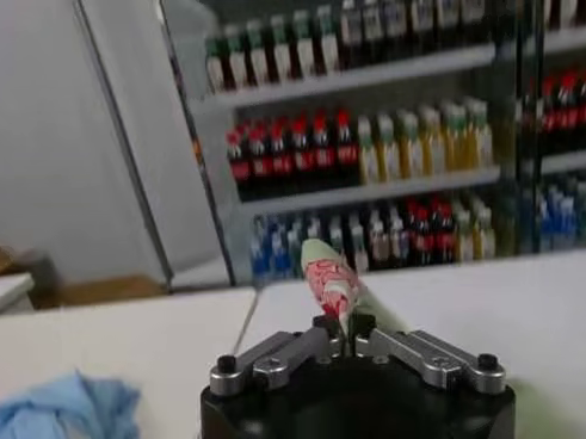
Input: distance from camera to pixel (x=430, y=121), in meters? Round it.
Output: about 1.2 metres
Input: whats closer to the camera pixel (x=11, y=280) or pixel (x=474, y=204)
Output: pixel (x=474, y=204)
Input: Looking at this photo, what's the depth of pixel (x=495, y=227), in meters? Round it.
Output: about 1.3 metres
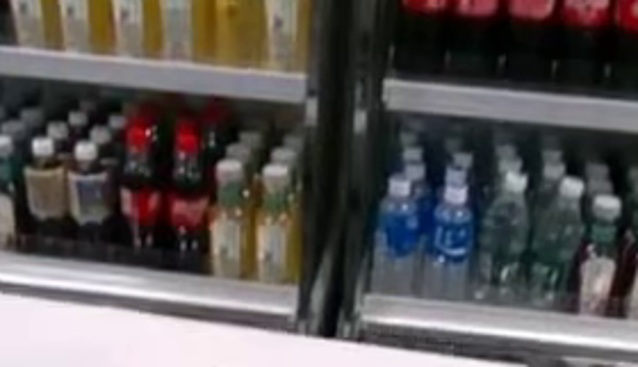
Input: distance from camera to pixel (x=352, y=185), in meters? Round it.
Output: about 1.0 metres
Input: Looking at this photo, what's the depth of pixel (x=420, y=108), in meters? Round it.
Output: about 1.0 metres
